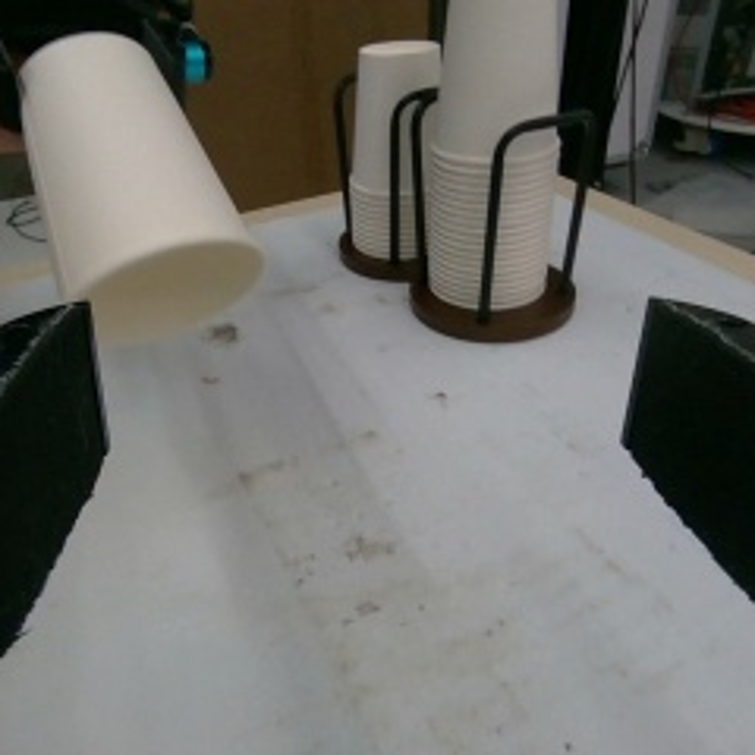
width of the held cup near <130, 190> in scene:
5cm.
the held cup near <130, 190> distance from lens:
20cm.
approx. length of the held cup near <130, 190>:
11cm.
